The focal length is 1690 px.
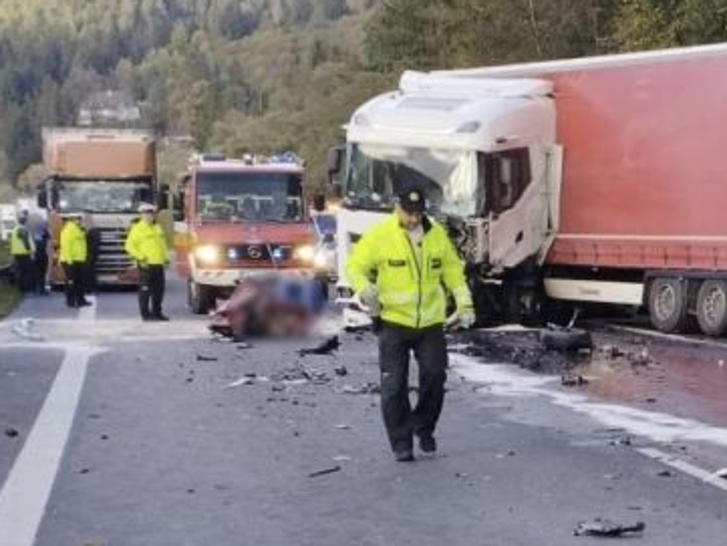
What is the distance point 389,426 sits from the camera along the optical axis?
10.4 m

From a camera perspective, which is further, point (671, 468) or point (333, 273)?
point (333, 273)

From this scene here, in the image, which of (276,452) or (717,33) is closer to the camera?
(276,452)

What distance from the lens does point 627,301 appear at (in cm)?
2346

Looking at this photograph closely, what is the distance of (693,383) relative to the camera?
15392 mm

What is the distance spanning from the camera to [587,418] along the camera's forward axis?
1251 cm

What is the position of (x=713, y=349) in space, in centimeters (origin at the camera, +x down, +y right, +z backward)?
(89, 410, -1968)

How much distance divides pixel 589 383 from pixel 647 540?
7.73 meters

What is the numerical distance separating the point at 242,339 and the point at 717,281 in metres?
6.20

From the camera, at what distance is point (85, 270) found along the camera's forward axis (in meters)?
32.4

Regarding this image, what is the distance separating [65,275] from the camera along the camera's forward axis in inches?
1287

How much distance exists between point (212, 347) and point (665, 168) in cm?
662

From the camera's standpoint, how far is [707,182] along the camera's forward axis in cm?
2180

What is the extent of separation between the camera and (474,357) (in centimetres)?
1847

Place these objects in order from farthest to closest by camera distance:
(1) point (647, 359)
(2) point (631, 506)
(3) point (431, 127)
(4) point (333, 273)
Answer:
(4) point (333, 273)
(3) point (431, 127)
(1) point (647, 359)
(2) point (631, 506)

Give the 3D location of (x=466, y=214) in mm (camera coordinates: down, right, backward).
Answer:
(-790, 1392, -22976)

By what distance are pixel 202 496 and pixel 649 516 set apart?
244 centimetres

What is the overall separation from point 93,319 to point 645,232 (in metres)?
9.14

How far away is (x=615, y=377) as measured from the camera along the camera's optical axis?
52.6ft

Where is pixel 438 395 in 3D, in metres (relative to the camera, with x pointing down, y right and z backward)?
(0.78, 0.47, -10.75)

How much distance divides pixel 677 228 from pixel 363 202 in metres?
4.54

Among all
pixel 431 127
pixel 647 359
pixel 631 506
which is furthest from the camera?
pixel 431 127

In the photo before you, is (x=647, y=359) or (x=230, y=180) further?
(x=230, y=180)
